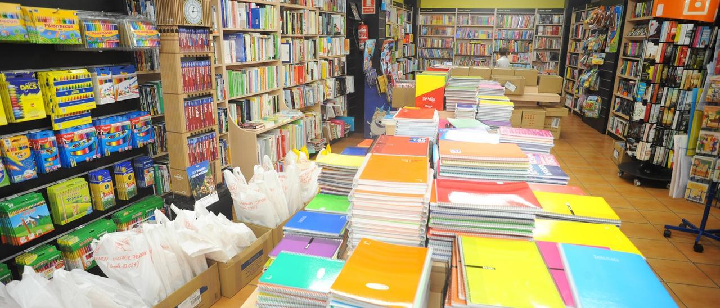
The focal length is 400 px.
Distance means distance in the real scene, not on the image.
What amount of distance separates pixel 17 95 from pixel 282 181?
1.66 meters

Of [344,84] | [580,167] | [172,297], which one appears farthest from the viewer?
[344,84]

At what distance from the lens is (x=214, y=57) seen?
376 centimetres

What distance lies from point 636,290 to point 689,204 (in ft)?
14.9

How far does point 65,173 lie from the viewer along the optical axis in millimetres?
2822

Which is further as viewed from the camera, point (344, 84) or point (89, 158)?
point (344, 84)

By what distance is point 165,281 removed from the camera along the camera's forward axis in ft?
7.34

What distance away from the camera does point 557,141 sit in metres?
7.21

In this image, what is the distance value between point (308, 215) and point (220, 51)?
2.86m

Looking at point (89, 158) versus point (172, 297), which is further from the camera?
point (89, 158)

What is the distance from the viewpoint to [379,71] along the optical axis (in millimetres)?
6965

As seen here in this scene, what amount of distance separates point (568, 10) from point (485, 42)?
2.18 metres

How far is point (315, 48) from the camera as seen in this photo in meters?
5.92

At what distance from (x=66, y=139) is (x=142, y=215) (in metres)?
0.86

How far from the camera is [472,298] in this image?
3.29 ft

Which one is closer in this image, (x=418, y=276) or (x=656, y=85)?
(x=418, y=276)

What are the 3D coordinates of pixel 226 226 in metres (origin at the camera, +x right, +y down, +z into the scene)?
(-0.87, 0.47, 2.60)

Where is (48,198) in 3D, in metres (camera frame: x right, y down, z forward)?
(-2.12, 0.30, 2.72)

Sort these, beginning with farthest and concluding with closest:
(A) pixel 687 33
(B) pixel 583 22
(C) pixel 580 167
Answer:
1. (B) pixel 583 22
2. (C) pixel 580 167
3. (A) pixel 687 33

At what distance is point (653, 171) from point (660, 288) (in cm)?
495

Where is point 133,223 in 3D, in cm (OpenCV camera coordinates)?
(-180, 56, 317)

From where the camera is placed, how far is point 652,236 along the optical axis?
3.70 metres

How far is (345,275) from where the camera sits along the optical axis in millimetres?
1076
